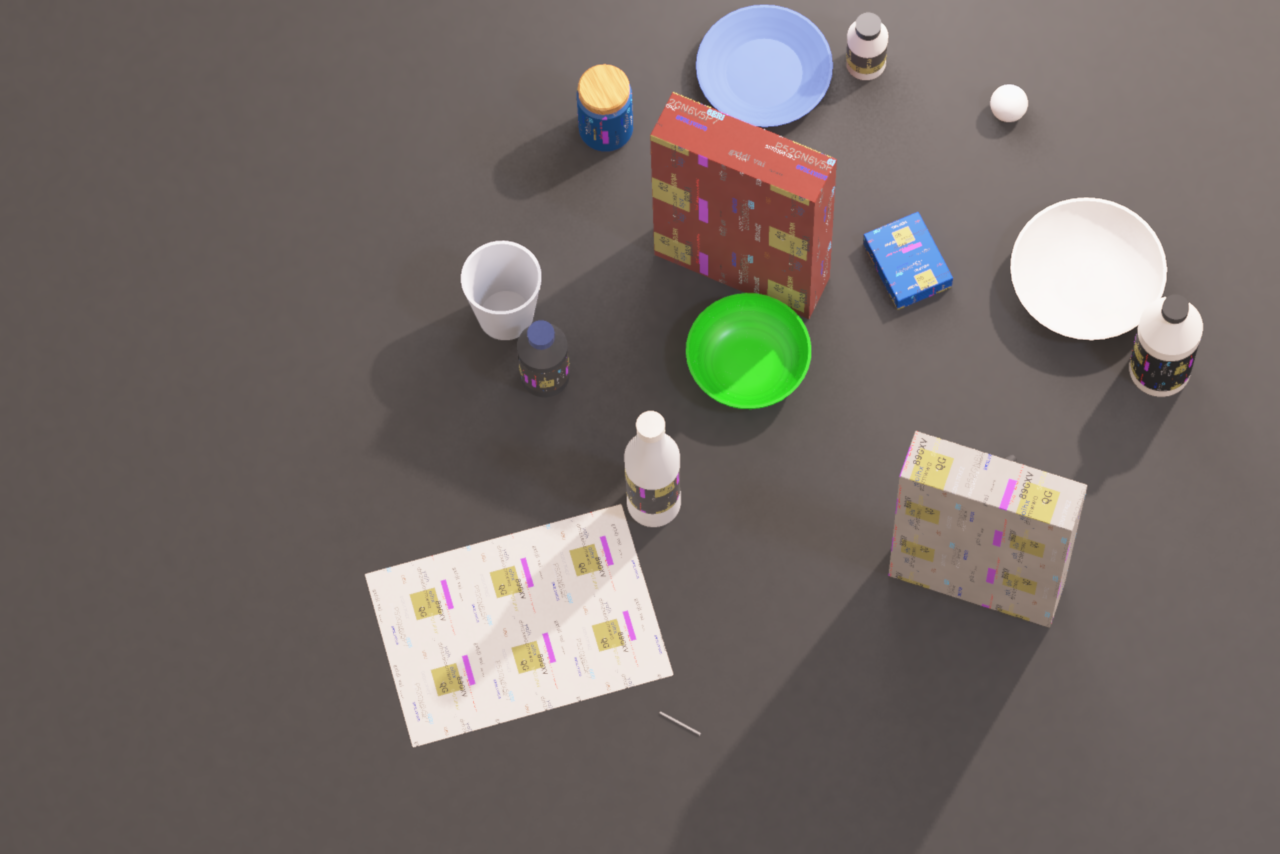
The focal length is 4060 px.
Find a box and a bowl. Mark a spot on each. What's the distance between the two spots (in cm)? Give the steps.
Box: at (907, 260), depth ~ 463.0 cm
Bowl: at (748, 351), depth ~ 461.5 cm
Difference in the image plane ~ 21.0 cm
Depth difference = 463.0 - 461.5 = 1.5 cm
Straight-line distance = sqrt(difference in the image plane**2 + depth difference**2) = sqrt(21.0**2 + 1.5**2) = 21.1 cm
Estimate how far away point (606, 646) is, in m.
4.489
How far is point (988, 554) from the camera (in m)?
4.349
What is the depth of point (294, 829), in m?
4.416
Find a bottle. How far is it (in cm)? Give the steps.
Location: (652, 473)
Opposite edges: (625, 469), (679, 468)
Size in the image = sqrt((679 - 625)**2 + (469 - 468)**2) = 54 px
True size ~ 5.9 cm
Depth = focal length * true size / size in the image = 4060 * 5.9 / 54 = 443.6 cm
